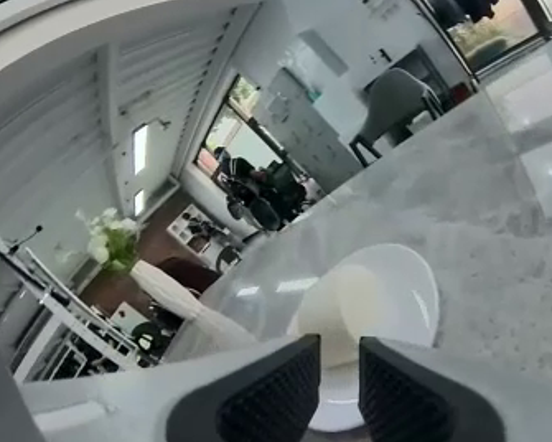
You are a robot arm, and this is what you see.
**From where this photo was taken, how far away is the surface at column 457, row 284?
(1) 253 millimetres
(2) 132 millimetres
(3) 69 millimetres**
2

**i need the depth for the surface at column 457, row 126
(1) 265 millimetres
(2) 128 millimetres
(3) 547 millimetres**
1

**Find the real distance, not the image one, between the surface at column 457, row 126 and the surface at column 414, row 165.
(1) 51 millimetres
(2) 85 millimetres**
2

**quick check: the surface at column 299, row 122 or the surface at column 490, row 325 closer to cam?
(1) the surface at column 490, row 325
(2) the surface at column 299, row 122**
1

**From where the camera is, is the surface at column 188, row 159 the more distant one compared to the surface at column 266, row 274?
(1) No
(2) Yes**
2

